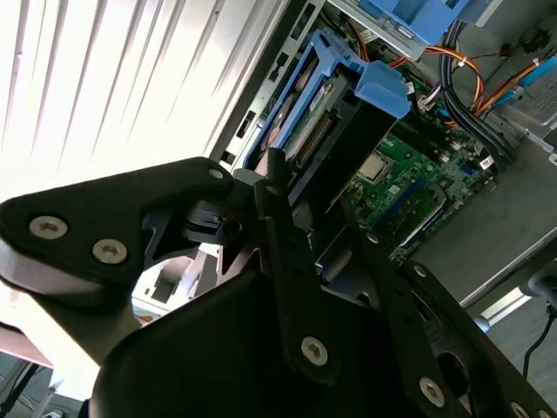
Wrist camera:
Input: Give me the range from the camera to the surface at (396, 66). [cm] Tell me briefly.
Output: Looks like 38 cm.
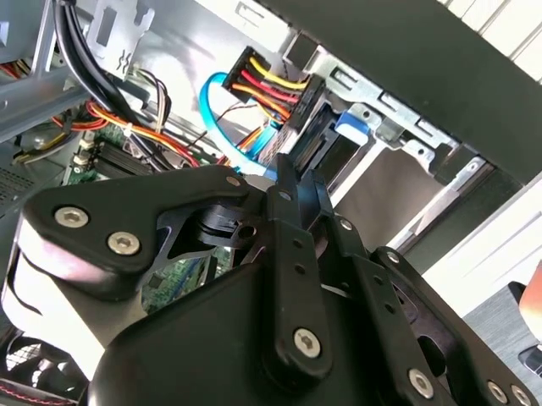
Input: Give me the range from the camera to the surface at (13, 64). [cm] Tell me briefly.
Output: Looks like 26 cm.
